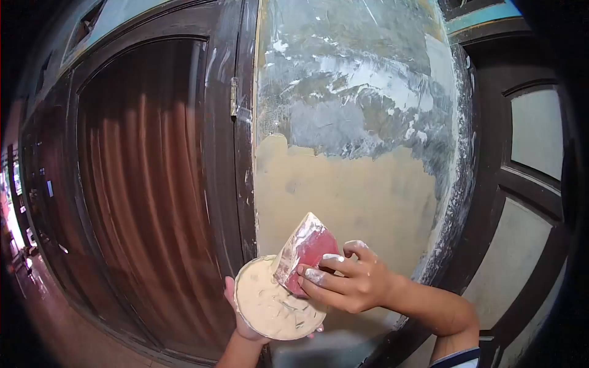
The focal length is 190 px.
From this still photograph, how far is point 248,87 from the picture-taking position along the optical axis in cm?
33.7

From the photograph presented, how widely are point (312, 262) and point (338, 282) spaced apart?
0.062 meters

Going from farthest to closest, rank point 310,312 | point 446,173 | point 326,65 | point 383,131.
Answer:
point 446,173
point 383,131
point 326,65
point 310,312

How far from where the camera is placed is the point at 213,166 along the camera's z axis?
0.387m

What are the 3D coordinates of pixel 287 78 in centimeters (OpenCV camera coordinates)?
(0.1, -21.9, 33.5)

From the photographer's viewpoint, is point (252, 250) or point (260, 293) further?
point (252, 250)

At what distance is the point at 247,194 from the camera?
1.317ft

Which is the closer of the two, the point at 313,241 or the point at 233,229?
the point at 313,241

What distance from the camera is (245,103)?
347mm

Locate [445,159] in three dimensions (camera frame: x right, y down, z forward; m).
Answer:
(0.457, -0.082, 0.398)

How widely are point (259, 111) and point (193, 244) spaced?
23.60 inches

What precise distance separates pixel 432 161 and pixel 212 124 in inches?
22.07

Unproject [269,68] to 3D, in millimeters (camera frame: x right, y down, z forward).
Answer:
(-35, -240, 325)

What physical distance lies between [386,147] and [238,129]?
1.083ft

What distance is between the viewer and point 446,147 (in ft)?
1.274

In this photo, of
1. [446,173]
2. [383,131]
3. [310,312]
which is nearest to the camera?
[310,312]

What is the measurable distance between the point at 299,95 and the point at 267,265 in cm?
32.5

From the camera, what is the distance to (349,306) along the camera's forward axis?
0.183m

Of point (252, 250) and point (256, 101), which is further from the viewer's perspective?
point (252, 250)

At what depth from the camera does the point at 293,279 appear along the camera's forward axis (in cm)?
26.1

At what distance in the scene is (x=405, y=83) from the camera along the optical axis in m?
0.341

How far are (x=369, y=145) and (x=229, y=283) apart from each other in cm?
38.2

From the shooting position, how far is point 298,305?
0.841 ft
